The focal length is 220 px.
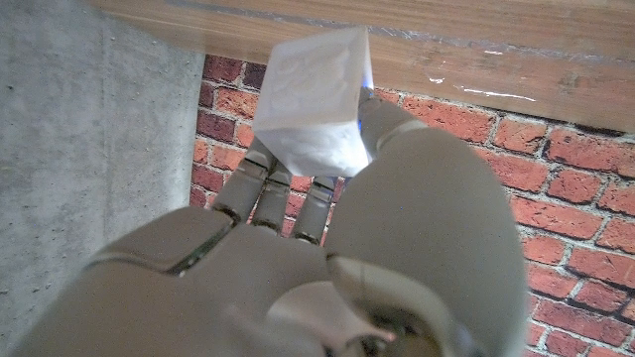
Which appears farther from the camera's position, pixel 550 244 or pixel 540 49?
pixel 550 244

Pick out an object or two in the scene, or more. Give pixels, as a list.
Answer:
- small whitish box (316, 98)

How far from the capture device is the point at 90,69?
42.2cm

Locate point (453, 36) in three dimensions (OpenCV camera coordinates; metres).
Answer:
(0.136, -0.143, 0.227)

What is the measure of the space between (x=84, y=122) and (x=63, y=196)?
13.9 cm

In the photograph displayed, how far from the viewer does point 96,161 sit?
465 millimetres

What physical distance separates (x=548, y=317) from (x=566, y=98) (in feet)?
1.614

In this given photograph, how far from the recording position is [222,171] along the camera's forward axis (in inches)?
24.79

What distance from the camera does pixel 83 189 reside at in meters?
0.454

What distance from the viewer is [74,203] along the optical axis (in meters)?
0.446

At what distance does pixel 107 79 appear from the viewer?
17.78 inches

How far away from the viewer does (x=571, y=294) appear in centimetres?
50.5

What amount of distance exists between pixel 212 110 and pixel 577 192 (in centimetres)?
86.9

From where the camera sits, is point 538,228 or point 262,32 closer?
point 262,32

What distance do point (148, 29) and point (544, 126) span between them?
0.840 meters

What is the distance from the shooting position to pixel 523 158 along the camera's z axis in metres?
0.470

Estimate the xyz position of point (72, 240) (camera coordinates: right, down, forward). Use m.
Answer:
(-0.518, 0.105, 0.459)

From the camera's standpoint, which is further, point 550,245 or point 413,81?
point 550,245
